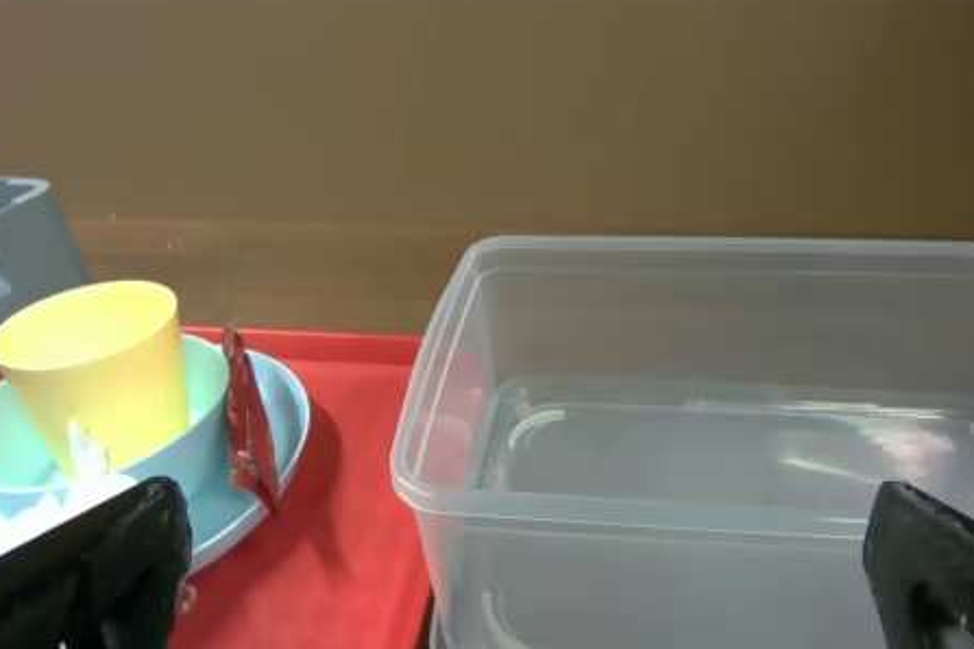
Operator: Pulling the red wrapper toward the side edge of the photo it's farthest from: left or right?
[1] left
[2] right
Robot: 2
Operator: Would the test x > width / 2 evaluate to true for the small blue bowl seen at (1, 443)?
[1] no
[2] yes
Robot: 1
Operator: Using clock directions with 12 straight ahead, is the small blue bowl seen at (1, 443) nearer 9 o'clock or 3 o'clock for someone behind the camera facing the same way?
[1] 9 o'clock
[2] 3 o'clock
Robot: 1
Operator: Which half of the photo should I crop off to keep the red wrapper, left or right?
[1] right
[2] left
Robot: 1
